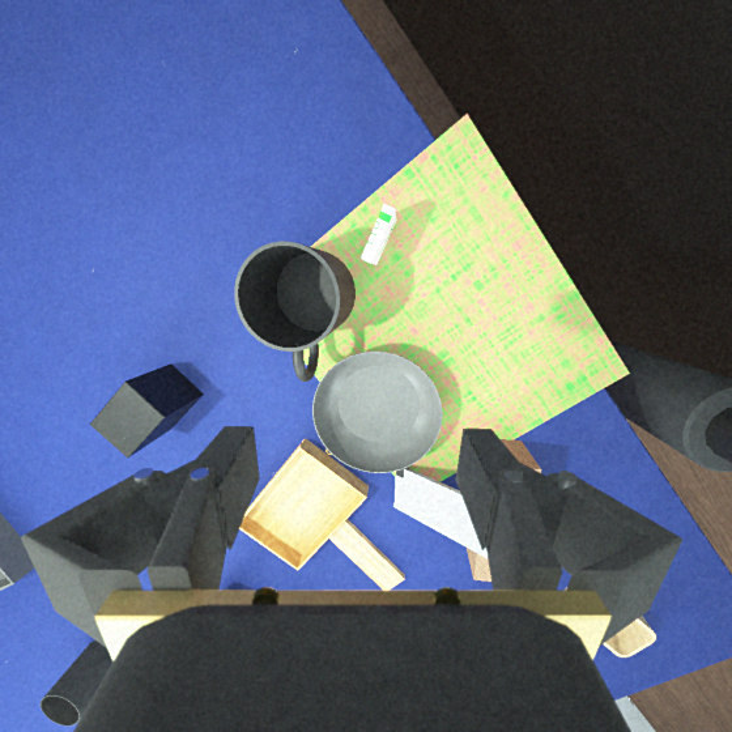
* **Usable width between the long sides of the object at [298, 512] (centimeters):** 9.0 centimetres
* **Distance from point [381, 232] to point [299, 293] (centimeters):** 11.5 centimetres
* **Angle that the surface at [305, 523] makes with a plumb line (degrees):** 90 degrees
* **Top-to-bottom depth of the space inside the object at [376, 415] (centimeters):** 2.8 centimetres
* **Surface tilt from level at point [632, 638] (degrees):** 90 degrees
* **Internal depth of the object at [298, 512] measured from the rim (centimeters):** 2.0 centimetres
